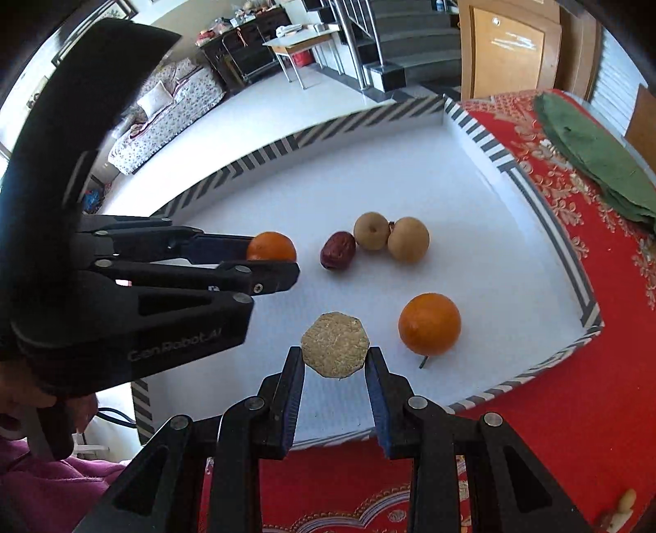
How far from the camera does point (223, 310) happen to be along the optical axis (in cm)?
7.6

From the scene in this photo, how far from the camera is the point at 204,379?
0.171 meters

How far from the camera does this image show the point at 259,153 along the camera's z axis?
19.1 cm

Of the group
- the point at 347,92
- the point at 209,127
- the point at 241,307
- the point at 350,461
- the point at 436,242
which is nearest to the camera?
the point at 241,307

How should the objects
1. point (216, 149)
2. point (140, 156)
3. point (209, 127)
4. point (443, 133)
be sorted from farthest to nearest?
point (140, 156), point (209, 127), point (216, 149), point (443, 133)

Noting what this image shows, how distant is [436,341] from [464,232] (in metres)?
0.087

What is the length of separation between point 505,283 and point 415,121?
164 mm

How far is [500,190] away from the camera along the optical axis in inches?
5.91

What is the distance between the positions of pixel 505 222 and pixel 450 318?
0.099 metres

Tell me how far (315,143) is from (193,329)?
0.193 metres

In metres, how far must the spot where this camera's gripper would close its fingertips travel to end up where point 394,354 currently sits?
0.039

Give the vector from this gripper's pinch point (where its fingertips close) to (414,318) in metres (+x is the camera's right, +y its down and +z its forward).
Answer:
(0.041, -0.023, -0.008)

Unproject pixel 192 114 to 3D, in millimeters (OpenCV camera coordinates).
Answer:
(-1523, -1965, 1990)

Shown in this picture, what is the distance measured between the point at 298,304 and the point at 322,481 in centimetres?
12.2

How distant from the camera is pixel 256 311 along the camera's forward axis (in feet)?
0.581

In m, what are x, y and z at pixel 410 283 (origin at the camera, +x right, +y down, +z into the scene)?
(0.051, -0.005, 0.154)

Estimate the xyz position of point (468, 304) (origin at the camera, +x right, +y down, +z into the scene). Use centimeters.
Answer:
(8.5, 0.8, 14.0)

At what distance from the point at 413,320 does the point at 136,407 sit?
0.212 m

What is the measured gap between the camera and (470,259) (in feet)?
0.484

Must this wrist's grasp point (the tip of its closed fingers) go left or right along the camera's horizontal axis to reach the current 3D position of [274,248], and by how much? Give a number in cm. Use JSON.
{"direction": "left", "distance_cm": 3.5}

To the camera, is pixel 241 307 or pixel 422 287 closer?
pixel 241 307

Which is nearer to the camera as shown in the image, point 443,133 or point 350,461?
point 350,461

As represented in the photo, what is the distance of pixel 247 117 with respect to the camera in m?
1.704

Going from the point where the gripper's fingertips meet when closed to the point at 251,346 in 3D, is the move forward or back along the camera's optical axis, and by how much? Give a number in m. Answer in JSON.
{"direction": "forward", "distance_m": 0.040}

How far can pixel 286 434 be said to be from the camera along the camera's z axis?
0.240ft

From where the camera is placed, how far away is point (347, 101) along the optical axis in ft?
4.733

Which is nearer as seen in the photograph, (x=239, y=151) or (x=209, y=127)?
(x=239, y=151)
